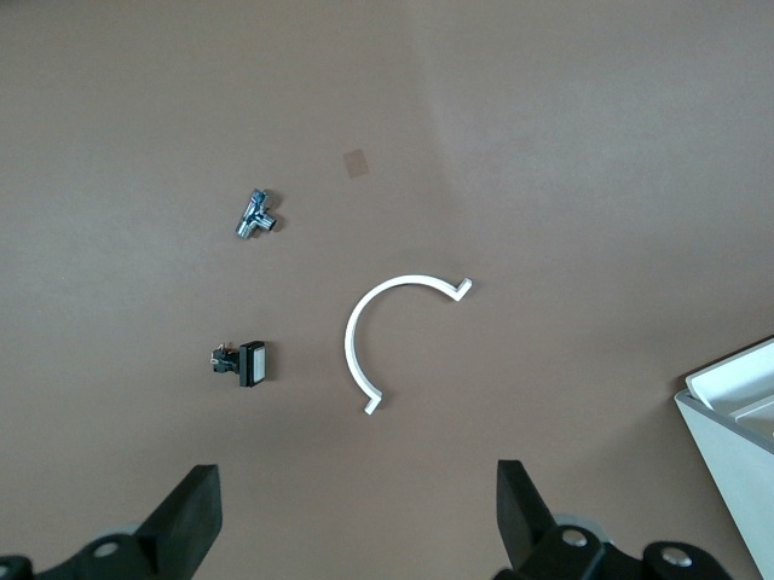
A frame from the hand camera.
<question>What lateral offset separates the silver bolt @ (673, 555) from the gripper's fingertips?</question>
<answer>Right by 68 mm</answer>
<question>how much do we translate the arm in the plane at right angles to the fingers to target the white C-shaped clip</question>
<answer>Right by 38 mm and up by 48 mm</answer>
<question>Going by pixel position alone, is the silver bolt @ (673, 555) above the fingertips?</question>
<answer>No</answer>
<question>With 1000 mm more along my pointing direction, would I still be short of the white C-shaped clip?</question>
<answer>No</answer>
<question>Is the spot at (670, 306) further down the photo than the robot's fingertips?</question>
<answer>No</answer>
